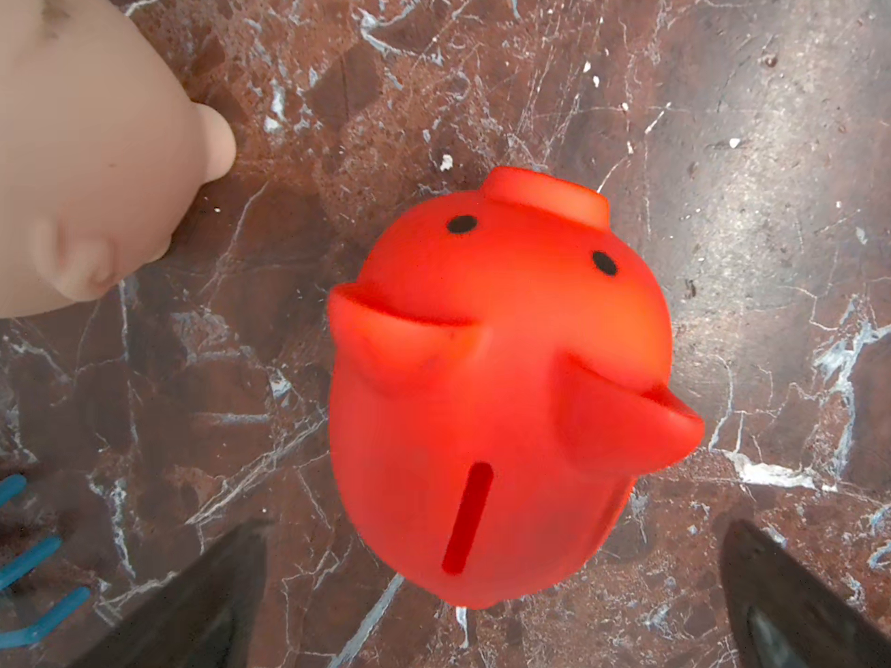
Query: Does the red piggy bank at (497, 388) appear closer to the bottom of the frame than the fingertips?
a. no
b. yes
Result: a. no
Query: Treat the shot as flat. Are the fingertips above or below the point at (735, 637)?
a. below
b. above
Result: b. above
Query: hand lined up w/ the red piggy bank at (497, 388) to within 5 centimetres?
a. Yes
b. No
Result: a. Yes
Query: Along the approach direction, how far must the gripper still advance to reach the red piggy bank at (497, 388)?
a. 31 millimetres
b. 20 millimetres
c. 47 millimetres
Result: b. 20 millimetres
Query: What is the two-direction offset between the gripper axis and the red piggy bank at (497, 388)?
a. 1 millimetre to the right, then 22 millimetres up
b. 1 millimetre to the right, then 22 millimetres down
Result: a. 1 millimetre to the right, then 22 millimetres up
